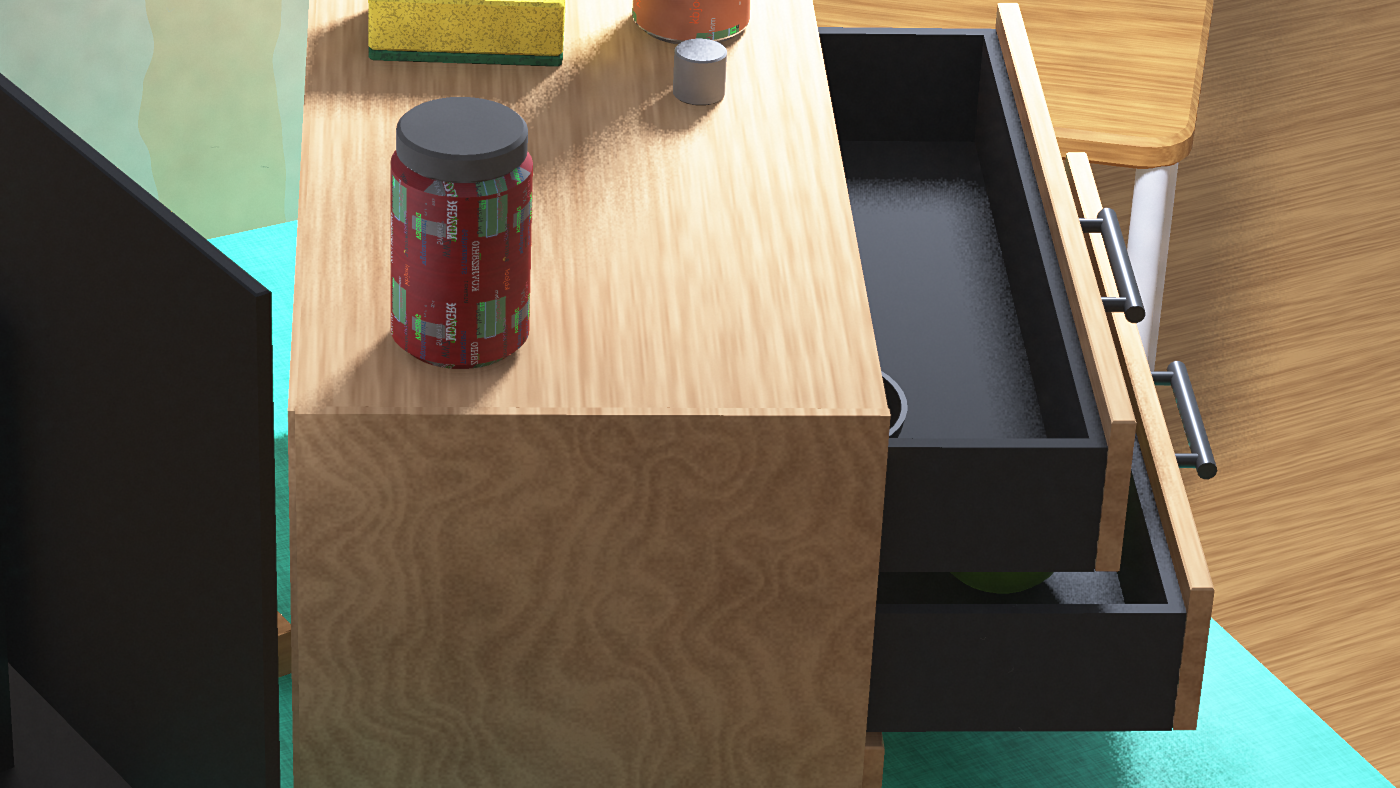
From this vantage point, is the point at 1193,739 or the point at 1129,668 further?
the point at 1193,739

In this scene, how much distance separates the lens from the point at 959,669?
201.0 cm

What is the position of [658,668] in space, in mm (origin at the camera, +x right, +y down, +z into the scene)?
(-20, 135, 1985)

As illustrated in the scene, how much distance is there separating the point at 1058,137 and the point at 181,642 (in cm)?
157.3

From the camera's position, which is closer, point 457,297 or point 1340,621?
point 457,297

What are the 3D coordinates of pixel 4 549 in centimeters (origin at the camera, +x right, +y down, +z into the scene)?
(-35.5, 7.9, 205.5)

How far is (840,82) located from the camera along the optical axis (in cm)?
232.9

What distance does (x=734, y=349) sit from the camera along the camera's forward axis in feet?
6.44

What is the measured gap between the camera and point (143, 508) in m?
1.90

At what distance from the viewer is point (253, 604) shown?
6.015ft

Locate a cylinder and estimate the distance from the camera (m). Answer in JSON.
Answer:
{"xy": [699, 72], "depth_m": 2.165}

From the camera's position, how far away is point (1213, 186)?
13.904 feet

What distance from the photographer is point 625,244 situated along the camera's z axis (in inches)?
80.51

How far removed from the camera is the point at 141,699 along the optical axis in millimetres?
1969

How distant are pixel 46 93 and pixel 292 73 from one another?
167 millimetres

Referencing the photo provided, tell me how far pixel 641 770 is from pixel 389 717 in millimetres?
130

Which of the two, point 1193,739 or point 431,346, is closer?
point 431,346

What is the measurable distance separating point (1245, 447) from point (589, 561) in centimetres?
193.9
